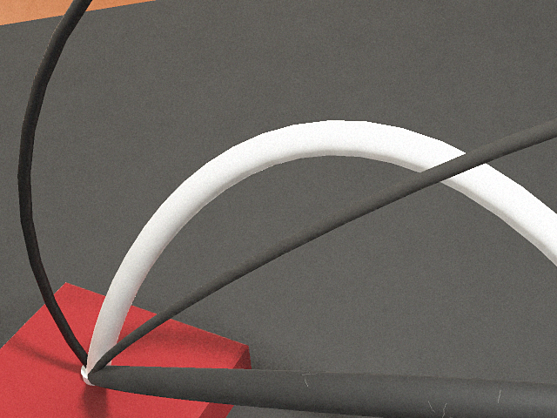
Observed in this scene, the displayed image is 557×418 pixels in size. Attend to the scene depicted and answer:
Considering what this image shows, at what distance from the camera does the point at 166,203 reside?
30.0 cm

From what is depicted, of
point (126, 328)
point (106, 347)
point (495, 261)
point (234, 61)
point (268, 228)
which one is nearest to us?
point (106, 347)

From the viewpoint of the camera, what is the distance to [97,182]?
0.581 m

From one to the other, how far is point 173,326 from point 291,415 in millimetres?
76

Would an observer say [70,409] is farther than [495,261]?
No

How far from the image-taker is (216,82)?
2.239ft

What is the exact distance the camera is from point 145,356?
41.0 centimetres

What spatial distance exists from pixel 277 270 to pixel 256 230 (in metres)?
0.041

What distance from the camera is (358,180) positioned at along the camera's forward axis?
1.842 ft

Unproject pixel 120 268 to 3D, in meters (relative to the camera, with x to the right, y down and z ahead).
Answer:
(-0.064, 0.024, 0.330)

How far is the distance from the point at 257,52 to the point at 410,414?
22.35 inches

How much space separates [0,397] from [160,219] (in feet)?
0.519

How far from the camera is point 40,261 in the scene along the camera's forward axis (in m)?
0.342

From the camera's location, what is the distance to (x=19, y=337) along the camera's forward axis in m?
0.427

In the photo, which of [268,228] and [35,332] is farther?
[268,228]

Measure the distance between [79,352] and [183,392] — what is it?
15.1 cm

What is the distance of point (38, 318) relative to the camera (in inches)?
17.20

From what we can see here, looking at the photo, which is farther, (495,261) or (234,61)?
(234,61)

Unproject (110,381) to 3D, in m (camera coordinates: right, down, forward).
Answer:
(-0.068, 0.070, 0.327)

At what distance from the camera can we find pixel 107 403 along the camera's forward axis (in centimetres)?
38.9

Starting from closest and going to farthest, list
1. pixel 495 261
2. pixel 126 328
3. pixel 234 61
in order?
1. pixel 126 328
2. pixel 495 261
3. pixel 234 61

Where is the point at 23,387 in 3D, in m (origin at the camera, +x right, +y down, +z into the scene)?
(-0.126, 0.088, 0.400)

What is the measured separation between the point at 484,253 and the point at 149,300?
0.672ft
